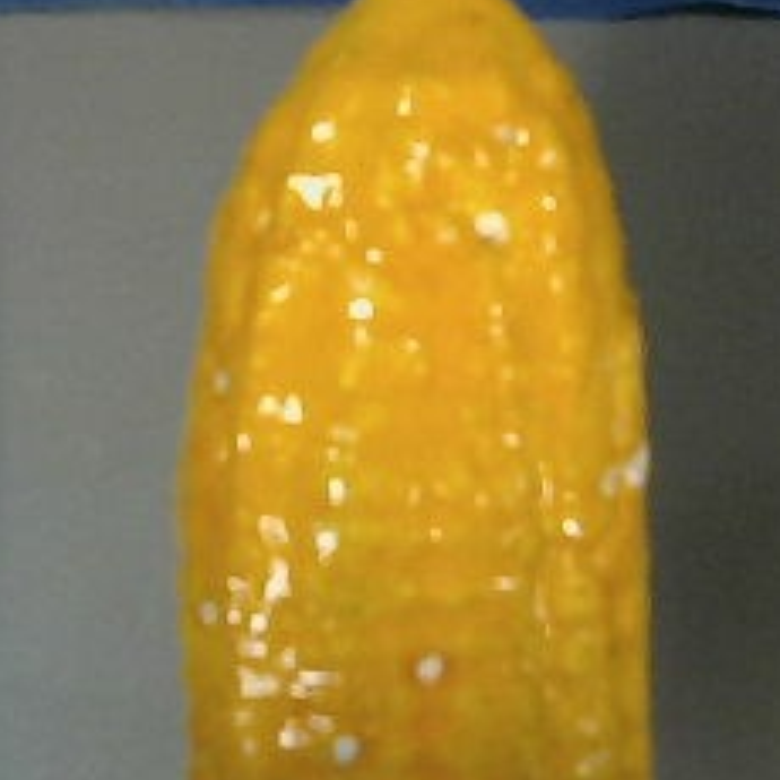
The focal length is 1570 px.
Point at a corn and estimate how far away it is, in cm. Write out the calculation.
Pixel: (415, 405)
Endpoints: (185, 564), (646, 555)
Span in the image = sqrt((646 - 185)**2 + (564 - 555)**2) = 461 px
Actual span ~ 4.2 cm
Distance from the camera = focal length * actual span / span in the image = 1570 * 4.2 / 461 = 14.3 cm
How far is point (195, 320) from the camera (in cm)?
22.8
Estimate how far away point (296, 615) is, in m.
0.136
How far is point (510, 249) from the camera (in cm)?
13.8
